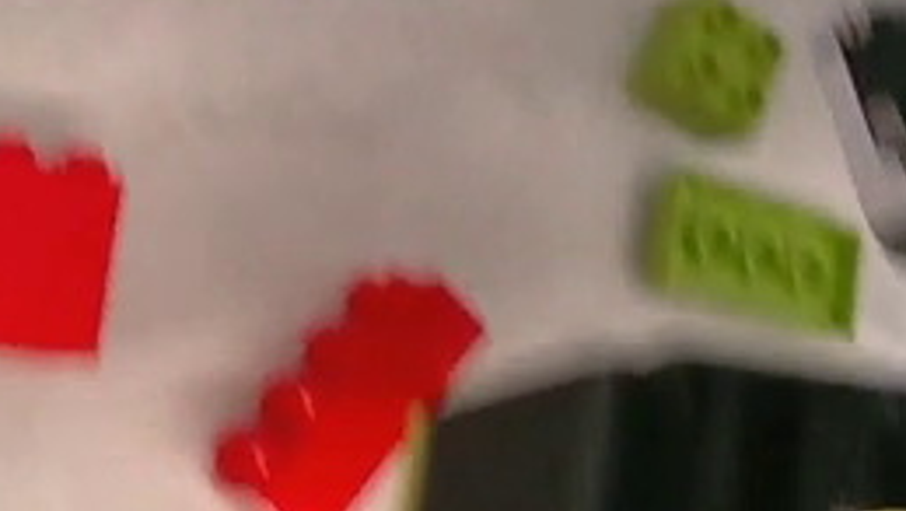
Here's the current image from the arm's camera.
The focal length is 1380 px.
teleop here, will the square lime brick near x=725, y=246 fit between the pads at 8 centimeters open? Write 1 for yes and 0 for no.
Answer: 1
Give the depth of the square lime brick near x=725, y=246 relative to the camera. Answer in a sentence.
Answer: Measured from the camera, the square lime brick near x=725, y=246 is 365 millimeters away.
